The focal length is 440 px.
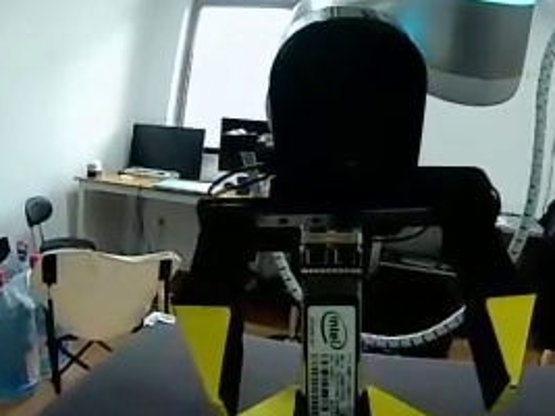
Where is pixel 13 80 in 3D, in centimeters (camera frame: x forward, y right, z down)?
(200.1, -145.4, -69.7)

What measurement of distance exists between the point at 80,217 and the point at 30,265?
1.12 m

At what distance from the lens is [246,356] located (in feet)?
1.73

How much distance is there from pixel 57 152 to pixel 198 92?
4.069 feet

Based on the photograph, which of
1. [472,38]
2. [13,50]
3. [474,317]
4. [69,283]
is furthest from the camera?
[13,50]

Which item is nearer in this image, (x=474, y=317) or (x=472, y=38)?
(x=474, y=317)

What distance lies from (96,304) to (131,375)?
36.70 inches

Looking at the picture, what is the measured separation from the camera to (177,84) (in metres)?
3.27

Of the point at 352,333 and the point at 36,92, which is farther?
the point at 36,92

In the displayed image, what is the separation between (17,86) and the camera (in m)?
2.04

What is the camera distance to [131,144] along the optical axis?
321.5cm

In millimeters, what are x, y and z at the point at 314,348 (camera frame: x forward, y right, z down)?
(126, 11, 42)

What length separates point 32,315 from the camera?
146.9 centimetres

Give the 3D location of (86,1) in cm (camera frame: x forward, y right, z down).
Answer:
(240.7, -126.3, -132.4)

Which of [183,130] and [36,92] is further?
[183,130]

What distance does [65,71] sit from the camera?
7.880ft

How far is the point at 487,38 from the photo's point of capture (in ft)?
0.86

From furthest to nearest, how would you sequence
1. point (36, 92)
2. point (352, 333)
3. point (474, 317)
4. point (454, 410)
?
point (36, 92)
point (454, 410)
point (474, 317)
point (352, 333)

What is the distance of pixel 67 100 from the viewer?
2479mm

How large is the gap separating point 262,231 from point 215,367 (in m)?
0.07

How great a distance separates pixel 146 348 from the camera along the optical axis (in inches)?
20.33

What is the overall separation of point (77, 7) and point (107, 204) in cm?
137.7

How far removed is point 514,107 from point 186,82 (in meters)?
2.44
